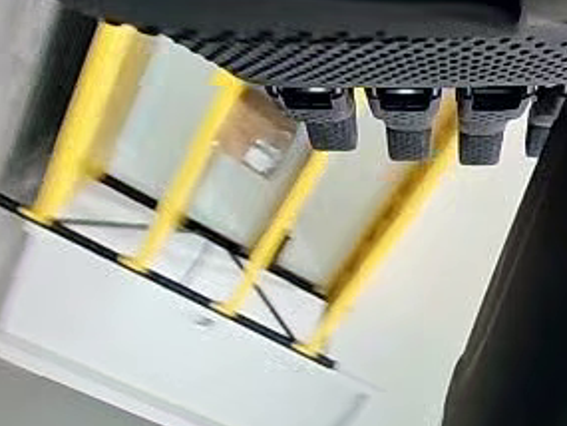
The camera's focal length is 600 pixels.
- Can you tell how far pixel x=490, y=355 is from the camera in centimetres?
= 7.6
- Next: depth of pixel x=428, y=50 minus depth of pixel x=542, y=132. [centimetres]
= -5.0
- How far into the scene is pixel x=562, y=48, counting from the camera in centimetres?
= 7.6
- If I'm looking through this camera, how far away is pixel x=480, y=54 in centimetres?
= 8.4
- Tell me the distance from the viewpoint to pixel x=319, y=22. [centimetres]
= 7.2
